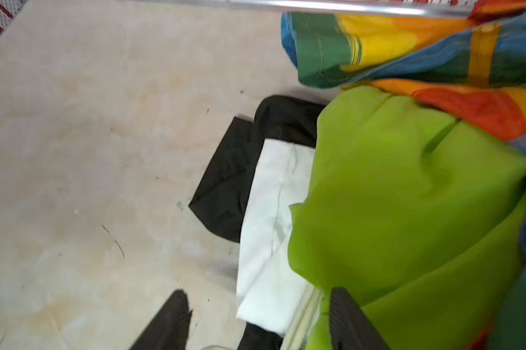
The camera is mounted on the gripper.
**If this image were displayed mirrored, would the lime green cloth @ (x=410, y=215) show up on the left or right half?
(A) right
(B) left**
(B) left

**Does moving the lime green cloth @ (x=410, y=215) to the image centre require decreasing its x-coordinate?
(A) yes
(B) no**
(A) yes

